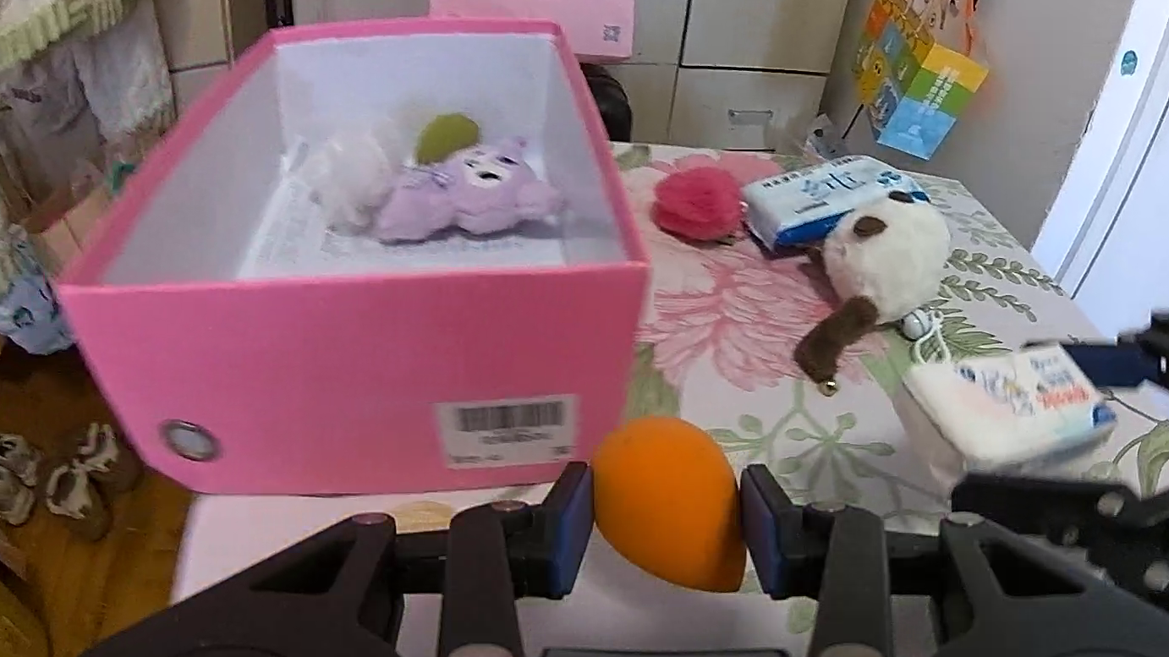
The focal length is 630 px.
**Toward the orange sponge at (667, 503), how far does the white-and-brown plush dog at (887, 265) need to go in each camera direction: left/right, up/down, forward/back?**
12.6cm left, 7.6cm down, 19.6cm back

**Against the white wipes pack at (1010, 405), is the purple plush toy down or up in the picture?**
Up

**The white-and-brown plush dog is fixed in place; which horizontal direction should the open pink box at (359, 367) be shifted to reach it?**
Right

